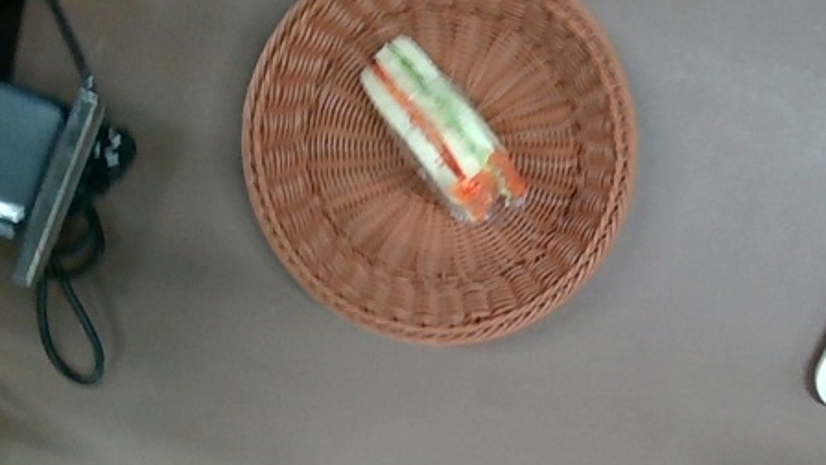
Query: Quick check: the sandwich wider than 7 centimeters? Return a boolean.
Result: false
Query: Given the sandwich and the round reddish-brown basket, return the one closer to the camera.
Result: That would be the sandwich.
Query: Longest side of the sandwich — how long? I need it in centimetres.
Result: It's 14.4 centimeters long.
